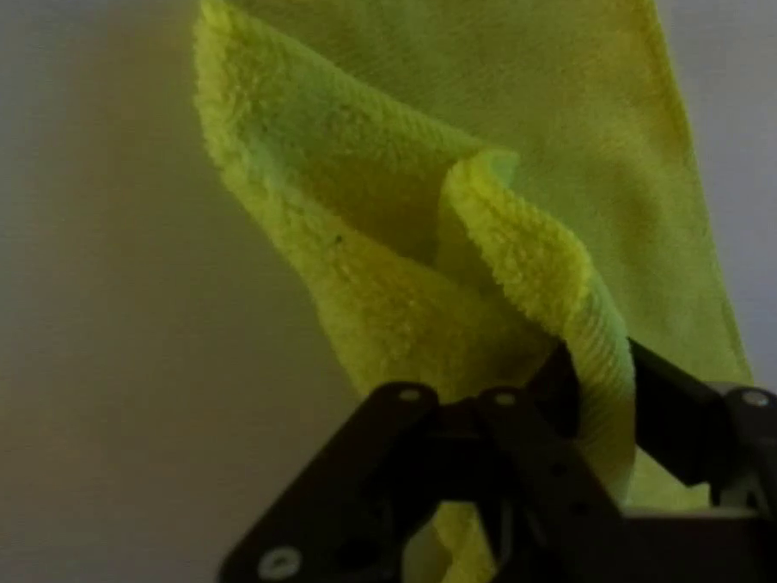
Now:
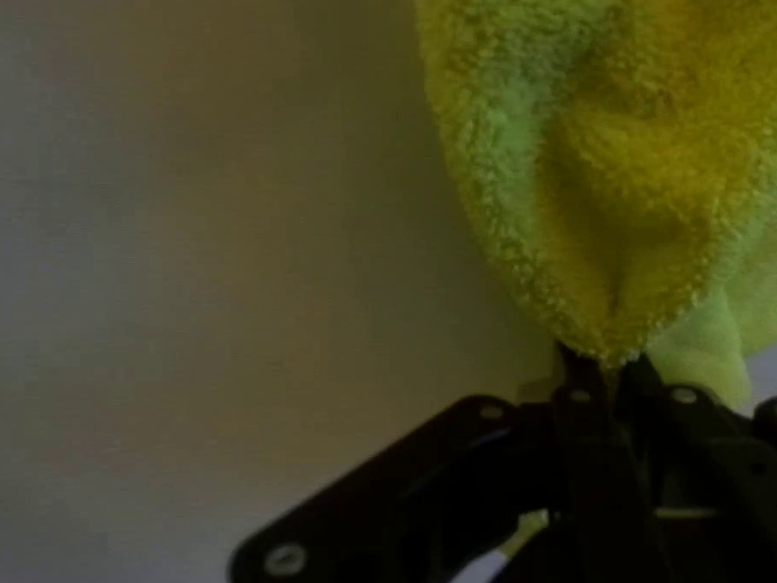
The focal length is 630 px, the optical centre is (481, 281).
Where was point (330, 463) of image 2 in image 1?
out of view
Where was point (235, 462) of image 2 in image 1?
out of view
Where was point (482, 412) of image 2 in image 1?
on the gripper
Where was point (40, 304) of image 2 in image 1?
out of view
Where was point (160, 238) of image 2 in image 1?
out of view
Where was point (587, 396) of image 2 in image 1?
on the gripper
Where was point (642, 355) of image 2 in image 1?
on the gripper
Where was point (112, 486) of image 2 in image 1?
out of view
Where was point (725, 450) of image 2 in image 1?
on the gripper
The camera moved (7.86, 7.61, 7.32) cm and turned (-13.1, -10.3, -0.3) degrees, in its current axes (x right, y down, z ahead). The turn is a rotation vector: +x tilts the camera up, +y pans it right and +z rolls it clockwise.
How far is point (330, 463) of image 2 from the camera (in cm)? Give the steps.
Match in image 1: out of view, so can't triangulate
Estimated depth ≈ 22.8 cm
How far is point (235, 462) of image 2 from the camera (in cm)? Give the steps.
Match in image 1: out of view, so can't triangulate
Estimated depth ≈ 21.9 cm
